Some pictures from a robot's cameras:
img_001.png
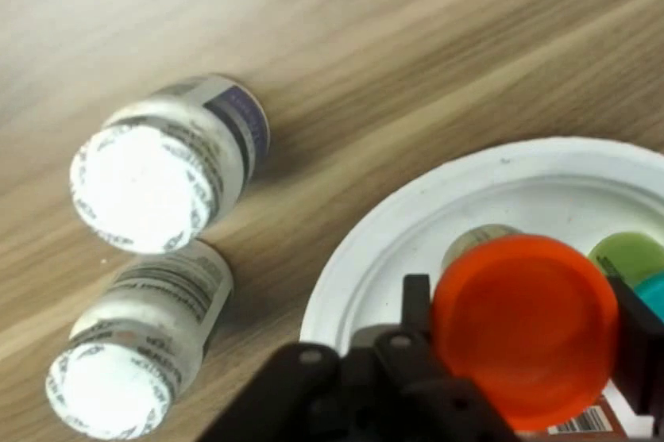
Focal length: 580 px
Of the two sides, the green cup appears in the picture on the right.
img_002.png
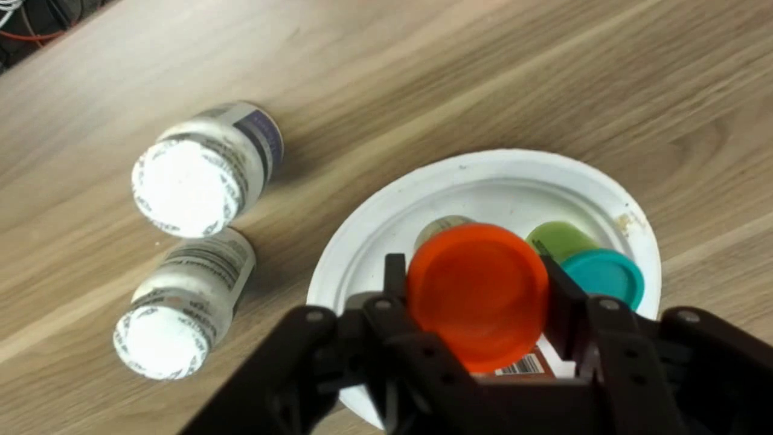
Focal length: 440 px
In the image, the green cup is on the right.
